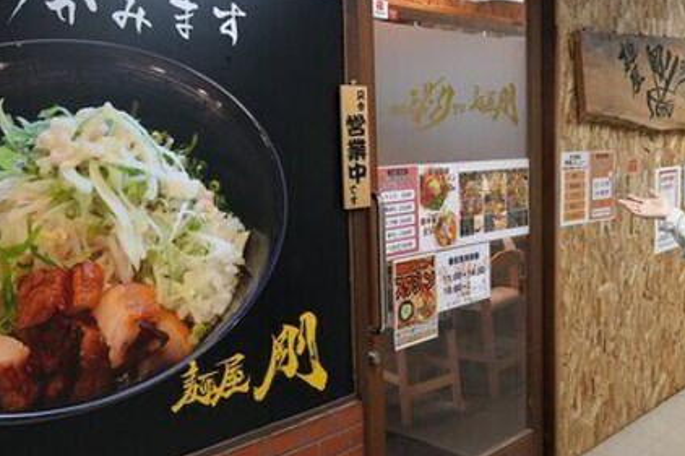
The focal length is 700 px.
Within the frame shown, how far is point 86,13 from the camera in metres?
1.81

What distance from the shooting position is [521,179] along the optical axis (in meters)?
3.08

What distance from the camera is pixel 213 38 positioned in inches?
79.8

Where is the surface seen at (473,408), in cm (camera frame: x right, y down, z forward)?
(60, 82, 314)

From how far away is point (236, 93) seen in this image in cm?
208

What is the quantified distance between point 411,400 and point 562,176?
1231 mm

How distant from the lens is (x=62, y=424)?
1.85 metres

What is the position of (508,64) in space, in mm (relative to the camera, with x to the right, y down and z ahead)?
(736, -720, 2992)

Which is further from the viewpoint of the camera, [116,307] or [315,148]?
[315,148]

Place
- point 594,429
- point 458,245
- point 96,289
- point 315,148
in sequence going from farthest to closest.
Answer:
1. point 594,429
2. point 458,245
3. point 315,148
4. point 96,289

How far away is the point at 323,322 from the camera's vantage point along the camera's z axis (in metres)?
2.34

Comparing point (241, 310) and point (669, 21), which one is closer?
point (241, 310)

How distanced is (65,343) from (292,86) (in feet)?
3.12

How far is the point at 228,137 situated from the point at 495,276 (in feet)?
4.90

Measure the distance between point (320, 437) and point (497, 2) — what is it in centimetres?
191

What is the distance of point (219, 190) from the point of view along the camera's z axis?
6.75 ft

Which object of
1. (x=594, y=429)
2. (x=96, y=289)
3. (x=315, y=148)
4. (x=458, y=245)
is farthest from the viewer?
(x=594, y=429)

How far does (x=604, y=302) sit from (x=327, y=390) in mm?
1815

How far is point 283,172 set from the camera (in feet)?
7.20

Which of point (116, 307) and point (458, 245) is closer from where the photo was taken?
point (116, 307)

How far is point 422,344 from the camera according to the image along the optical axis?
112 inches

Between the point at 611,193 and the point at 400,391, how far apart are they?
1542mm

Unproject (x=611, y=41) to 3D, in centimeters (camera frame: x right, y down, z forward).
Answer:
(130, -91, 322)
